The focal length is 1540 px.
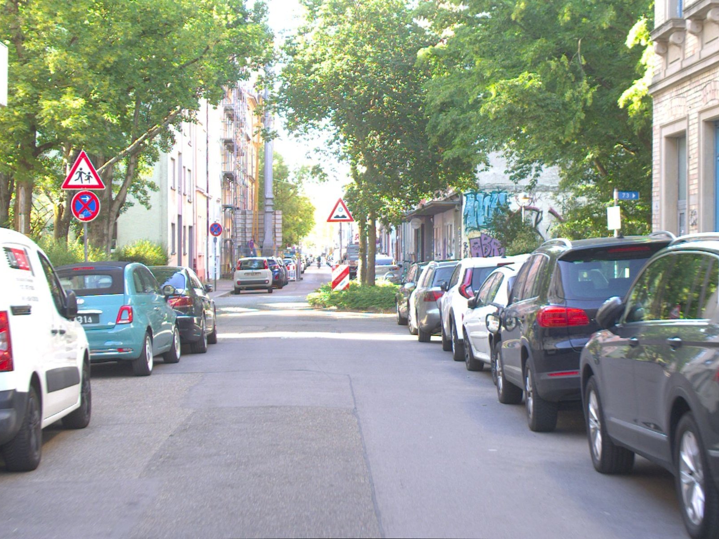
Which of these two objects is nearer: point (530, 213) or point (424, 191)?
point (424, 191)

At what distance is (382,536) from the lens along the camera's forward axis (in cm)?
864

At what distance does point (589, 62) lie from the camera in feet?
100

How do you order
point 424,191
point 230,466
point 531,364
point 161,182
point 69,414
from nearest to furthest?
1. point 230,466
2. point 69,414
3. point 531,364
4. point 424,191
5. point 161,182

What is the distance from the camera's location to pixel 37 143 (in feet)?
110

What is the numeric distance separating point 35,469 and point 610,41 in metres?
21.9

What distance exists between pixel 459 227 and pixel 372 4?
2746 cm

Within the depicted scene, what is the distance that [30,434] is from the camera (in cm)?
1065

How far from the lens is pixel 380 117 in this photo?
152 ft

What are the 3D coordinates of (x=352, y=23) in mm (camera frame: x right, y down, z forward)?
(-208, -7108, 44737)

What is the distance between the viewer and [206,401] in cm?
1647

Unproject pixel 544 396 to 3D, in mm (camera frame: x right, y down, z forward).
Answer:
(1609, 1093, 13380)

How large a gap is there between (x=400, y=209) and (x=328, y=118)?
3357mm

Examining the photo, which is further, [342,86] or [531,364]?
[342,86]

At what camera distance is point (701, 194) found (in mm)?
23312

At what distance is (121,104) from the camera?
1456 inches

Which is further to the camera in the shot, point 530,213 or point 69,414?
point 530,213

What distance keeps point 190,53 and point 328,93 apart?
25.6ft

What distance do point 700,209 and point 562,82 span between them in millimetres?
7765

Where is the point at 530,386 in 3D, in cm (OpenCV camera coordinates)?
(160, 108, 1435)

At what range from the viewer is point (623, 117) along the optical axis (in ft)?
102

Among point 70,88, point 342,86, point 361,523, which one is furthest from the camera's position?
point 342,86

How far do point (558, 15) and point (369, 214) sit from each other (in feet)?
39.3
